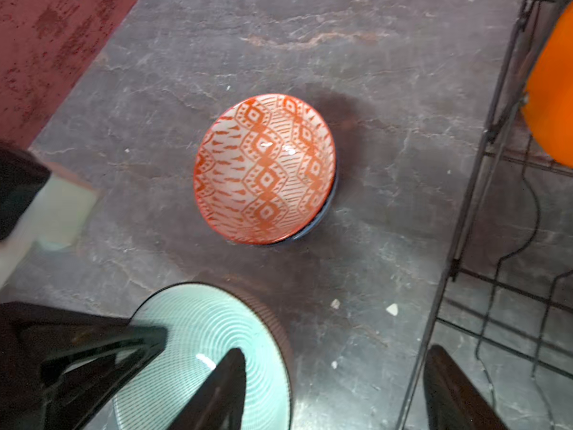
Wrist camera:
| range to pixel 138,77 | 0.441 meters |
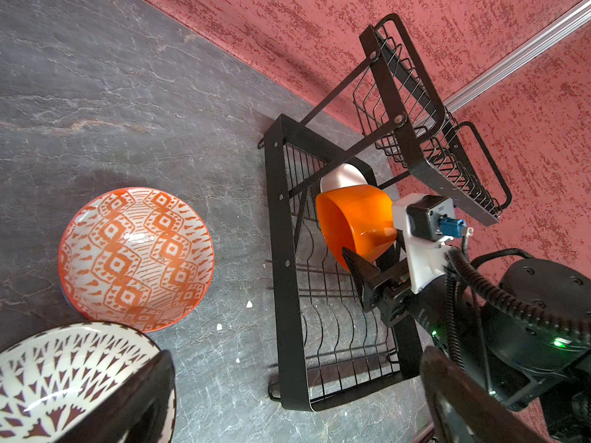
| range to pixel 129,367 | 0.191 meters |
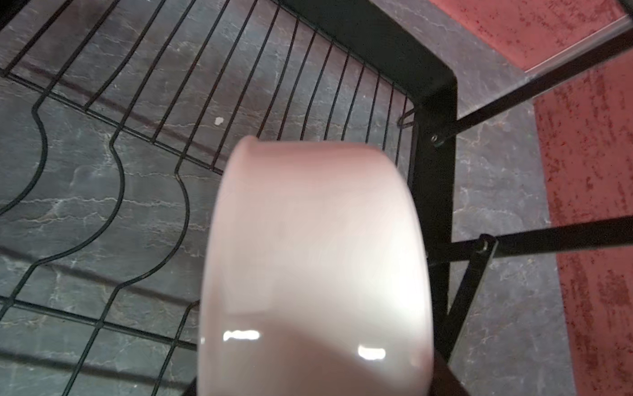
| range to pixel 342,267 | 0.071 meters |
